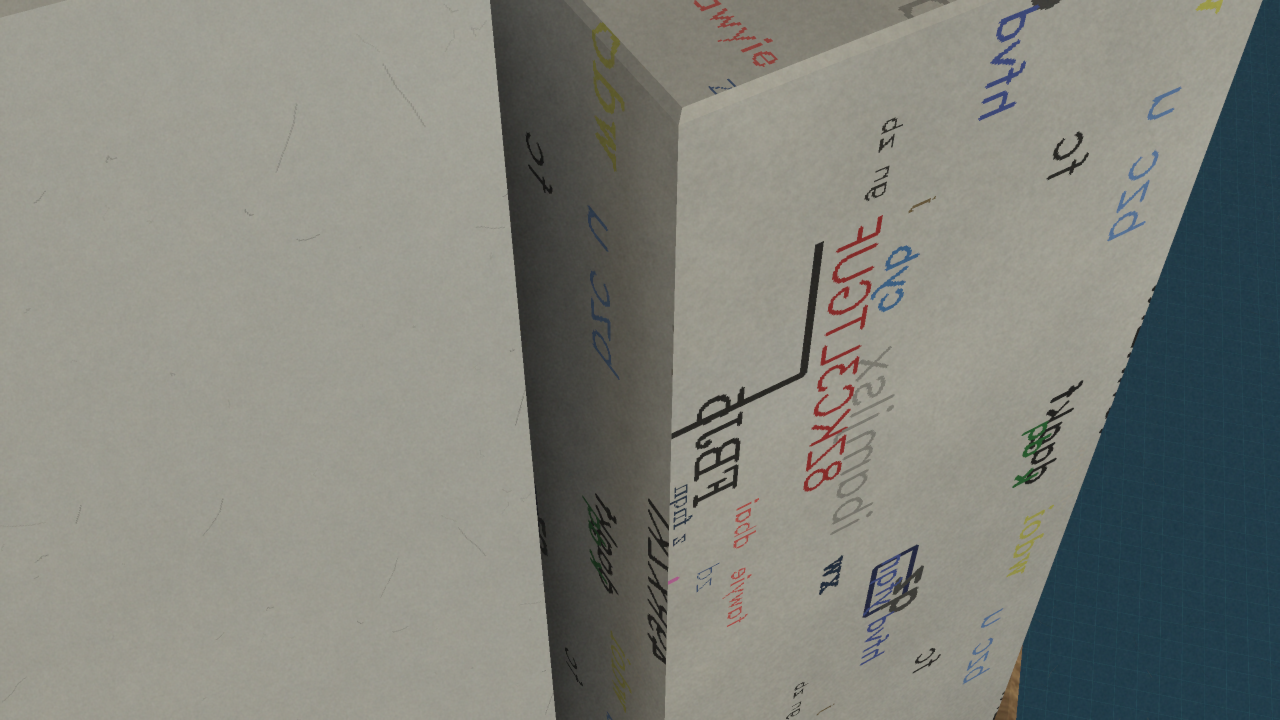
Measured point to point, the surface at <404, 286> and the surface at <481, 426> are 0.9 inches apart.
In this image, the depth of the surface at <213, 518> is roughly 5.4 inches.
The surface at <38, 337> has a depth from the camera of 4.5 inches.
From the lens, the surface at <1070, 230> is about 6.2 inches away.
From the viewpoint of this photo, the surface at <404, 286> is 5.0 inches away.
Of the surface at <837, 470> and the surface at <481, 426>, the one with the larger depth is the surface at <837, 470>.
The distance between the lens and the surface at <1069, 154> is 5.8 inches.
